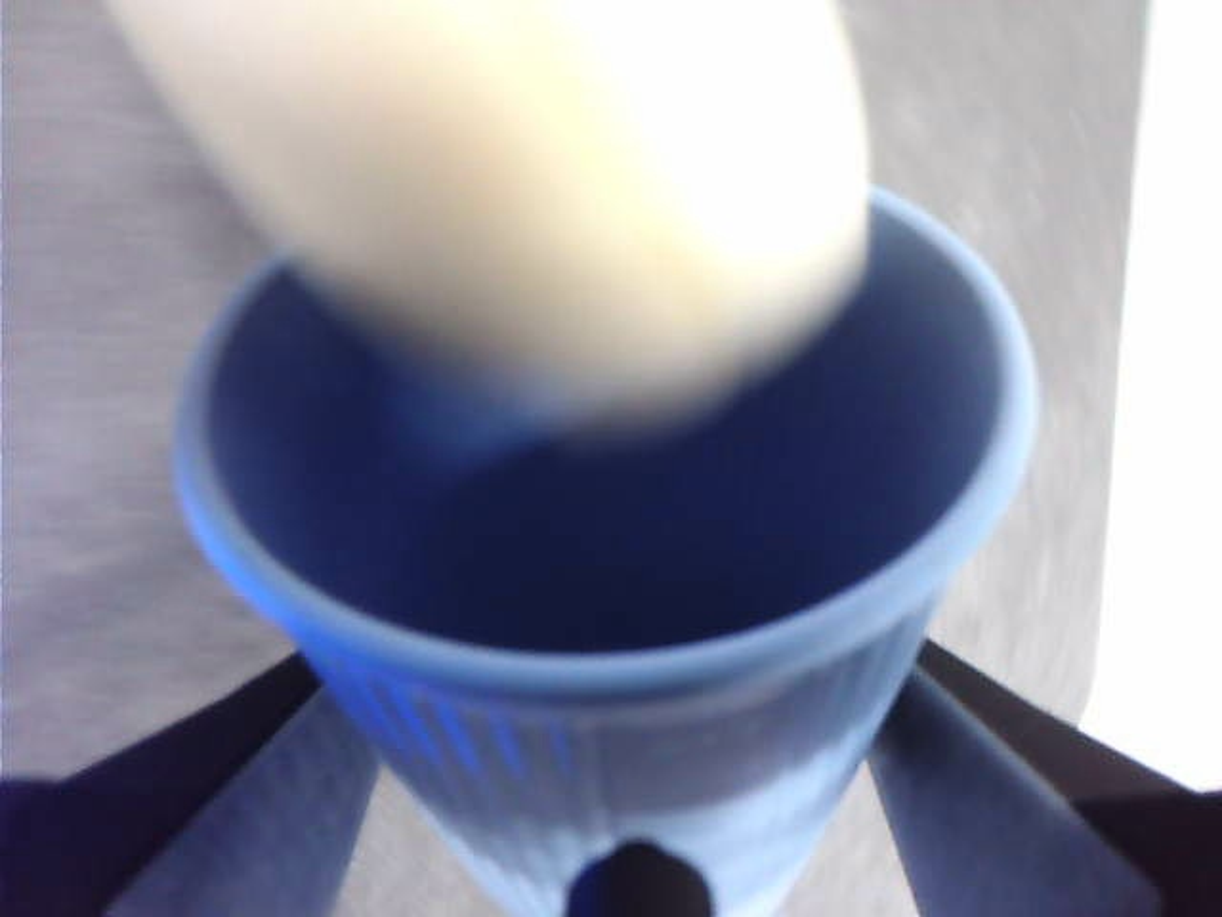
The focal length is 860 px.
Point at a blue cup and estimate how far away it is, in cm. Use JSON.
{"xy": [652, 639], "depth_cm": 15.2}
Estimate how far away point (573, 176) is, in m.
0.11
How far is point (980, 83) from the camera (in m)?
0.41
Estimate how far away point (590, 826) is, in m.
0.08
